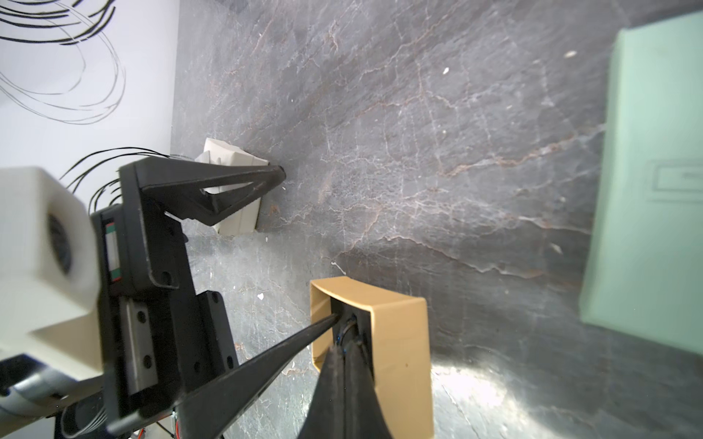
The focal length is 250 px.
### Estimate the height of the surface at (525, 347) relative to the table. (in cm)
0.0 centimetres.

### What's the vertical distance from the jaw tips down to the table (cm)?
5.0 centimetres.

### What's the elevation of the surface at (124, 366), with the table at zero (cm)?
10.8 centimetres.

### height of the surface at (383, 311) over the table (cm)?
4.6 centimetres.

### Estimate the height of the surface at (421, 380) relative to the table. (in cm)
3.5 centimetres.

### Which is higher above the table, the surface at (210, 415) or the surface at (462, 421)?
The surface at (210, 415).

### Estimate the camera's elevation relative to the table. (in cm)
12.0 centimetres.

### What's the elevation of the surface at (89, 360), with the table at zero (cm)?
11.9 centimetres.

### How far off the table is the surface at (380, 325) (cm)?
4.7 centimetres.

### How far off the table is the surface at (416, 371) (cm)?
3.7 centimetres.

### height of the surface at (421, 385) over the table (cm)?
3.5 centimetres.

